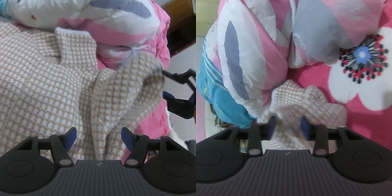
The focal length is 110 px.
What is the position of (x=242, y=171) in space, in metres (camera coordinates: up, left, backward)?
(-0.035, 0.024, -0.041)

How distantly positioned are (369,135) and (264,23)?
0.33m

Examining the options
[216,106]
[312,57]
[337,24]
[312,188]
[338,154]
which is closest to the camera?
[312,188]

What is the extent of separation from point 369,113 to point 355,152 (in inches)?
6.78

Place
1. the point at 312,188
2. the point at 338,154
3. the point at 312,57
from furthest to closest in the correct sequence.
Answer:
the point at 312,57
the point at 338,154
the point at 312,188

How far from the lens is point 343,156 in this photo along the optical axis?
0.05m

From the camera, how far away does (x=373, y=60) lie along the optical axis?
7.09 inches

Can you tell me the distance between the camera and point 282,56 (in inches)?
10.64

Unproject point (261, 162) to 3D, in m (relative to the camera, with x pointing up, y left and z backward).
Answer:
(-0.033, 0.016, -0.049)

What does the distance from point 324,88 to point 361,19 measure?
0.18 meters

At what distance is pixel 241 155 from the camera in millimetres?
52

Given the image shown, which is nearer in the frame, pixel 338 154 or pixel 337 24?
pixel 338 154

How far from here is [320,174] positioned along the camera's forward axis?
0.04m

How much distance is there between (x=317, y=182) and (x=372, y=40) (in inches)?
10.40

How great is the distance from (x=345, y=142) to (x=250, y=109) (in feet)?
1.19

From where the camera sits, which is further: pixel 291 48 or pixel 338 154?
pixel 291 48

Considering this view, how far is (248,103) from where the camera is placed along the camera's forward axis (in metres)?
0.34

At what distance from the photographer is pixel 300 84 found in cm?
33.6

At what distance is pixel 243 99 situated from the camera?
0.32 metres

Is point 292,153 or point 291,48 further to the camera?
point 291,48

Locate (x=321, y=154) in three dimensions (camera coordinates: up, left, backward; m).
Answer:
(-0.032, -0.016, -0.058)

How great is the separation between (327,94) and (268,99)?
0.20m

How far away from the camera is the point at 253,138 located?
7.2 centimetres
